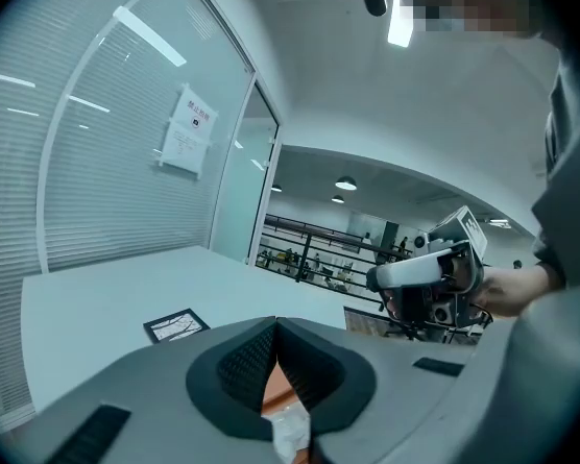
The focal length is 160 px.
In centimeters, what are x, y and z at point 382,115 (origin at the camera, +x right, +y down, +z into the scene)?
(140.2, -173.2, 188.6)

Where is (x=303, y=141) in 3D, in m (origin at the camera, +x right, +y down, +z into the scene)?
(0.206, -1.322, 2.124)

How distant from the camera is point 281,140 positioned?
2.123 metres

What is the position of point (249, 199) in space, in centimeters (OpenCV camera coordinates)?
(-48.8, -40.0, 186.9)

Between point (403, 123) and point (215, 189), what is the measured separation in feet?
8.838

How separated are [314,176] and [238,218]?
368.0 centimetres

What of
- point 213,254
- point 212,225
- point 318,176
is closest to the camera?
point 213,254

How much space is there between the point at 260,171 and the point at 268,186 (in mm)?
270

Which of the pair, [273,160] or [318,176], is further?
[318,176]

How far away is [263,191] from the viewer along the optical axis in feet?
6.975

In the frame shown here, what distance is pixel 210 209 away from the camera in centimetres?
114.7

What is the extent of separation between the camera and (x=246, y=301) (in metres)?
0.564

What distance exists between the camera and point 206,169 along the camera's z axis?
0.984 metres

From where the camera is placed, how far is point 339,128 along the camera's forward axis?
6.632 feet

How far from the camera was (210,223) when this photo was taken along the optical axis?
118.6cm

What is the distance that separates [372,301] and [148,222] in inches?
106.48

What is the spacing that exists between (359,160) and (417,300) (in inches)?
93.39

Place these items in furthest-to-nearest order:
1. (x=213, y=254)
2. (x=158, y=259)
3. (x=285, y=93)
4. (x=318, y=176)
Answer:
(x=318, y=176) > (x=285, y=93) > (x=213, y=254) > (x=158, y=259)

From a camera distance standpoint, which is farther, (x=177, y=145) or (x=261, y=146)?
(x=261, y=146)

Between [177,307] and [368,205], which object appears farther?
[368,205]

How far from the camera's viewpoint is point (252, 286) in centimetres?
70.5

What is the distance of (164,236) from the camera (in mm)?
789

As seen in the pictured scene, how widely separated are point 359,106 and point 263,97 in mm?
1495
